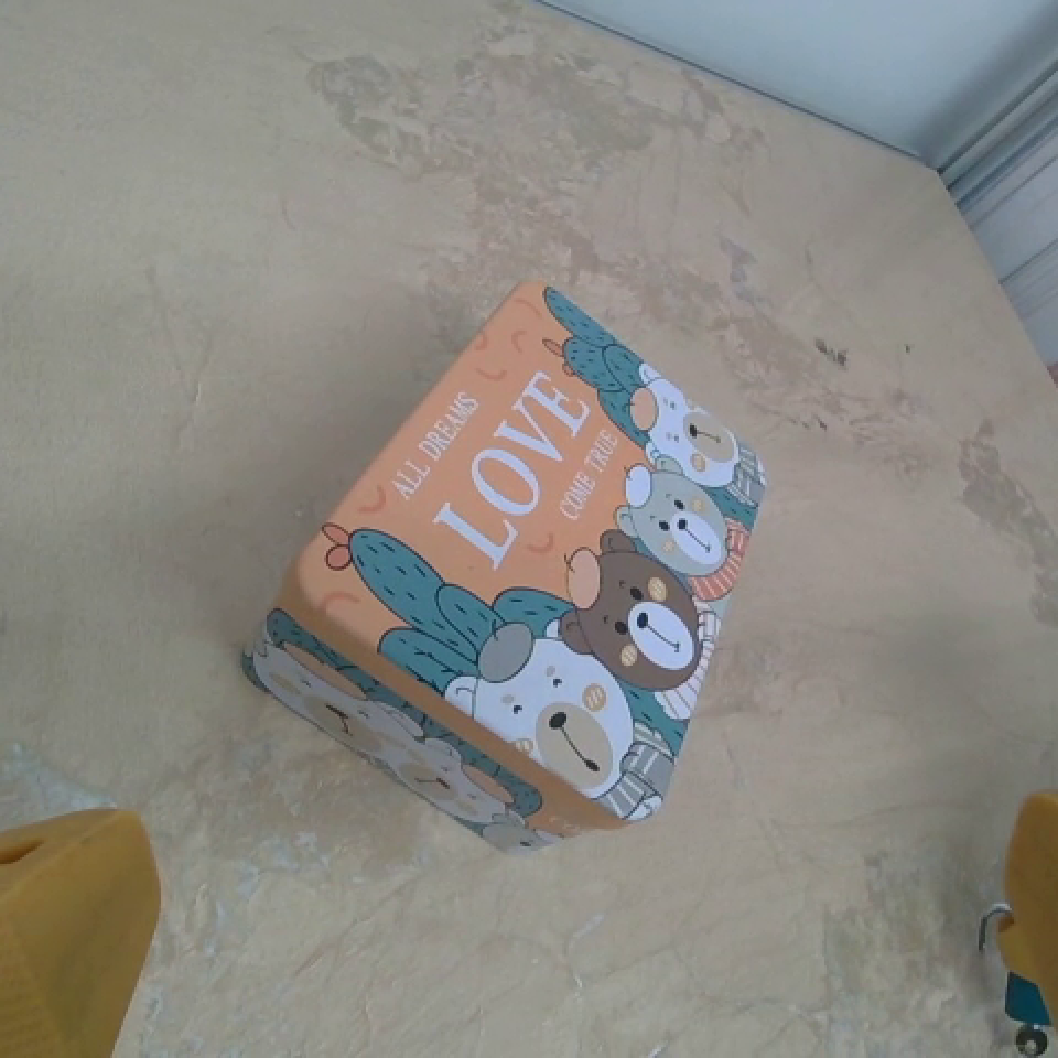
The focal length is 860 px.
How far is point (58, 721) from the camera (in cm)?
24.9
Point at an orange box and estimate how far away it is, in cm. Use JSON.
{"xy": [497, 622], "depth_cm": 25.5}
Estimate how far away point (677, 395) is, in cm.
35.1
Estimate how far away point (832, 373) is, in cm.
56.9
